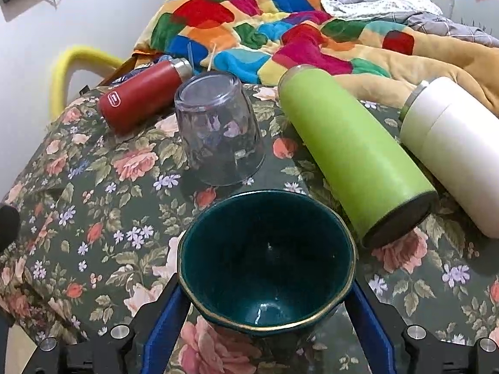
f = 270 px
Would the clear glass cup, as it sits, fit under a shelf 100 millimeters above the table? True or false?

true

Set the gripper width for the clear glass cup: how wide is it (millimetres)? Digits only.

61

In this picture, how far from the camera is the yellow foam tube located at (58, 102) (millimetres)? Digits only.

869

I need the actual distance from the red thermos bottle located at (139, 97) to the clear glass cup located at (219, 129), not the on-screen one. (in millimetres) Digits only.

160

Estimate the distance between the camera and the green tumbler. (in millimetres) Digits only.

149

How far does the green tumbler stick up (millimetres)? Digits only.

62

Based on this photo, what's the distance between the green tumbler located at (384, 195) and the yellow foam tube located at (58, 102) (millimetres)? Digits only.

1337

